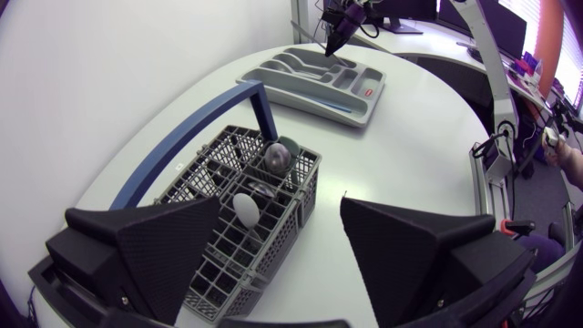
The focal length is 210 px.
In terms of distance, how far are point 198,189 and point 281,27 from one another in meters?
1.159

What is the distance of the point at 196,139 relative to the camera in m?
0.467

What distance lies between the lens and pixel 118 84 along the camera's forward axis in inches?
17.14

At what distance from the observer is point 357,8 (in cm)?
41.7

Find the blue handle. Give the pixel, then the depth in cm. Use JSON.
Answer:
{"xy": [182, 141], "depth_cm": 13.8}

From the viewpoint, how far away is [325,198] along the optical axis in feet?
1.091

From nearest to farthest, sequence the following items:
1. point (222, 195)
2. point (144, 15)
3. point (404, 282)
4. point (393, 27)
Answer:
point (404, 282)
point (222, 195)
point (144, 15)
point (393, 27)

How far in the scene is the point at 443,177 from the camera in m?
0.323

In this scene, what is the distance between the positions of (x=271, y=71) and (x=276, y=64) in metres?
0.071

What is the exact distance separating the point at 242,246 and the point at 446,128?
541 mm

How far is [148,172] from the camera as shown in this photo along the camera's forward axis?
117 millimetres

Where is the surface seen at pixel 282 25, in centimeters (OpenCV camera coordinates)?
(-0.1, -74.5, 109.0)

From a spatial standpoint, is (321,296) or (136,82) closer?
(321,296)

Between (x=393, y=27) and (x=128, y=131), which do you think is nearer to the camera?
(x=128, y=131)

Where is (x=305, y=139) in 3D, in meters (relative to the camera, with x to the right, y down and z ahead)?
(0.047, -0.018, 0.430)

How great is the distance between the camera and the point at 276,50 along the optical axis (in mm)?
822

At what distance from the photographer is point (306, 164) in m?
0.240

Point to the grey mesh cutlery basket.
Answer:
(273,246)

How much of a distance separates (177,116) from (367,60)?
69.8 cm
